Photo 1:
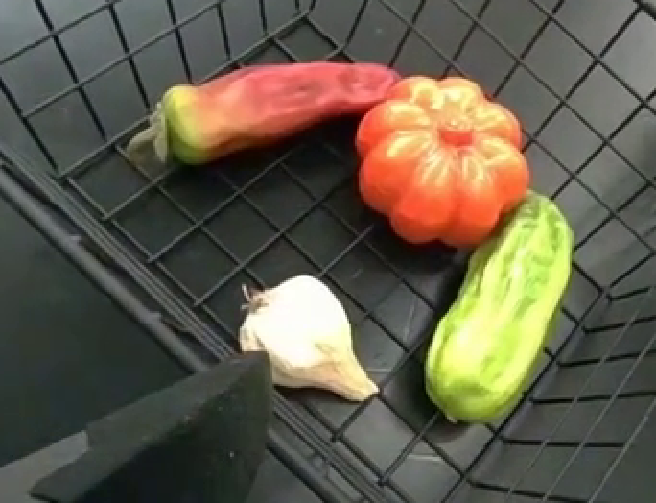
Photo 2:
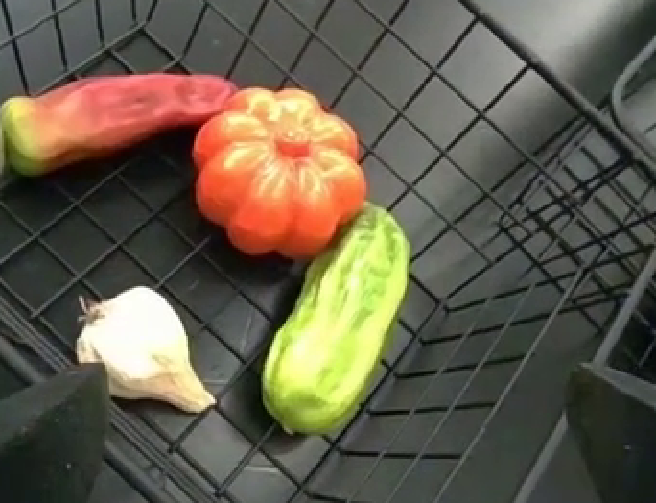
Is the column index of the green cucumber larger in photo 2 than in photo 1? no
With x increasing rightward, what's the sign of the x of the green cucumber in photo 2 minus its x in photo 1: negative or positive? negative
